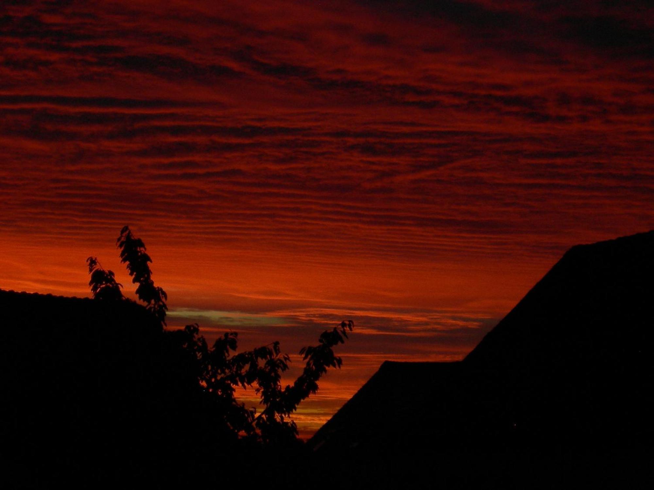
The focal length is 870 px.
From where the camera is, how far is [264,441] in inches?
647

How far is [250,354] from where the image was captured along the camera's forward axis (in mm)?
17094

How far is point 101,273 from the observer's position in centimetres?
1692

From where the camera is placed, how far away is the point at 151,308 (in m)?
17.2

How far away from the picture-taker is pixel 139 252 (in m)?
17.2

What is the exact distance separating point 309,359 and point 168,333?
2.86m

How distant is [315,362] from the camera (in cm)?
1694

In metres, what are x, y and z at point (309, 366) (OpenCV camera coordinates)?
(-0.34, 2.38, 17.00)

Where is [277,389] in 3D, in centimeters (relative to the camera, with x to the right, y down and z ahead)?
(-98, 284, 1697)

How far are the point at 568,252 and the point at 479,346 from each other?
2.66 m

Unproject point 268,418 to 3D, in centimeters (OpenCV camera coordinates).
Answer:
(-112, 333, 1662)

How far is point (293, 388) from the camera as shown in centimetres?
1677

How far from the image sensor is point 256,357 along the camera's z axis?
55.9 ft

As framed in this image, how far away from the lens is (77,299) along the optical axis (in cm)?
1756
